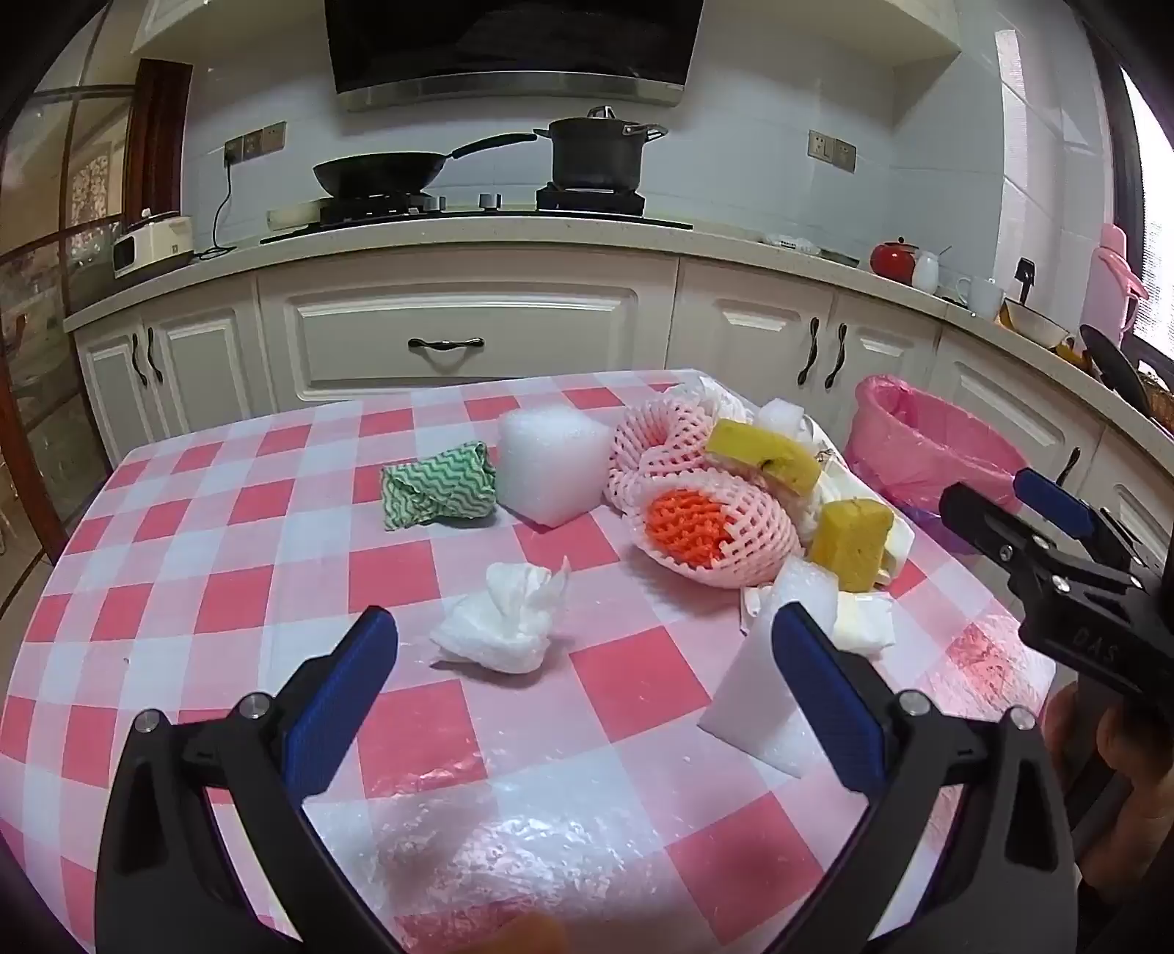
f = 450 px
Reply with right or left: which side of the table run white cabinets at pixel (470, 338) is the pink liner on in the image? right
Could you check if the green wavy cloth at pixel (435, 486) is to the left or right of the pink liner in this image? left
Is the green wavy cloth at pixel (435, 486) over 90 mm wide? no
